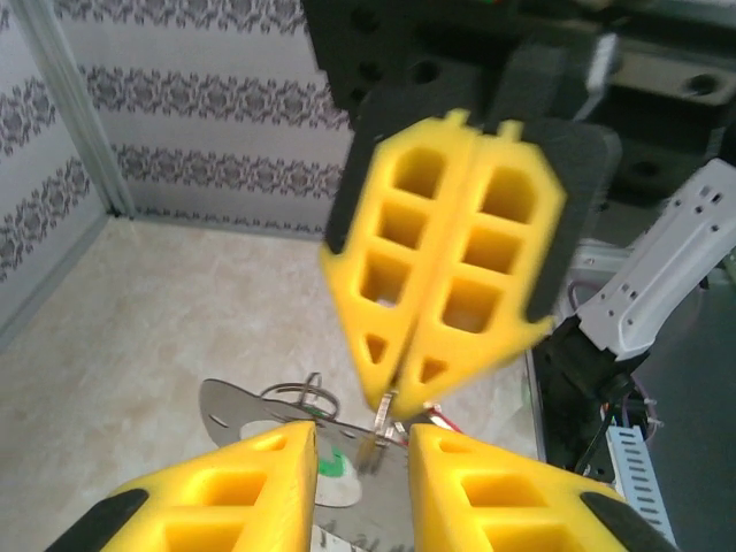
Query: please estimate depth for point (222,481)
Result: 7.3 centimeters
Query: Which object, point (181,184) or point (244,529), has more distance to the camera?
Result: point (181,184)
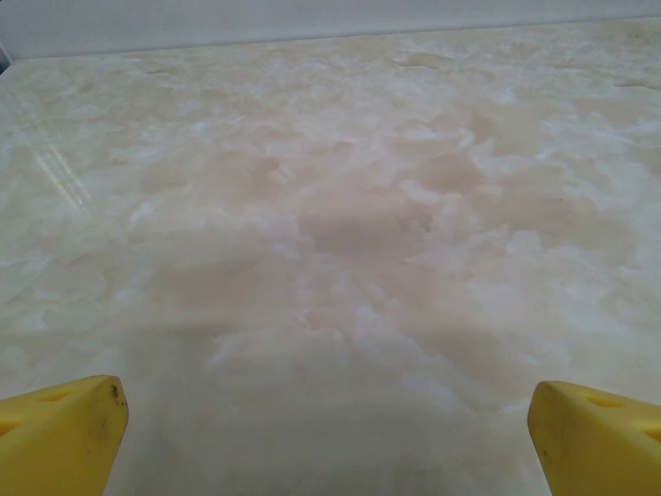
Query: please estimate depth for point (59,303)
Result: 19.1 centimeters
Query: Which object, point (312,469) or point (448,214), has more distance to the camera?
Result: point (448,214)
